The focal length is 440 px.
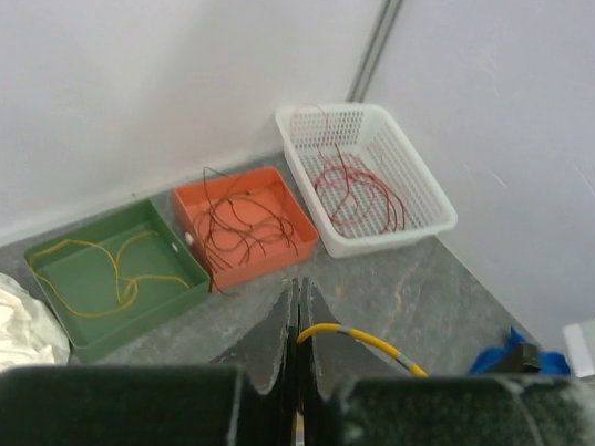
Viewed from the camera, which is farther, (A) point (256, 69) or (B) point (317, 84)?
(B) point (317, 84)

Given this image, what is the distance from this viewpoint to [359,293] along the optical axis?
0.76 meters

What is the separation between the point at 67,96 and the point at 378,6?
0.57 metres

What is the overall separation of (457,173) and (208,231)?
0.49m

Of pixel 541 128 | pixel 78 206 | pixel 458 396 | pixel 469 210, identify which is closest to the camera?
pixel 458 396

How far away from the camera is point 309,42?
0.79 metres

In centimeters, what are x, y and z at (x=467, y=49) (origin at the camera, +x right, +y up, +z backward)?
(29.4, 30.2, -75.0)

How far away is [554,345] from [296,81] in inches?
27.84

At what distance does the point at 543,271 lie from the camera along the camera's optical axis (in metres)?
0.77

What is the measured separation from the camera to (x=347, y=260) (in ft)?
2.63

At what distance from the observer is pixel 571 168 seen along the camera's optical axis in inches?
26.70

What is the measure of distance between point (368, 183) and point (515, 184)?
0.29 meters

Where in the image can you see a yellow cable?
(371,342)

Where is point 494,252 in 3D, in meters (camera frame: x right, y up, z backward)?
(0.387, -0.059, -0.841)

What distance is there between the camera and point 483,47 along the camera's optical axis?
0.72 metres

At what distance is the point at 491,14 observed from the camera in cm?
69.8

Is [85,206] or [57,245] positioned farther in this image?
[85,206]

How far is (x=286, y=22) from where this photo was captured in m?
0.73
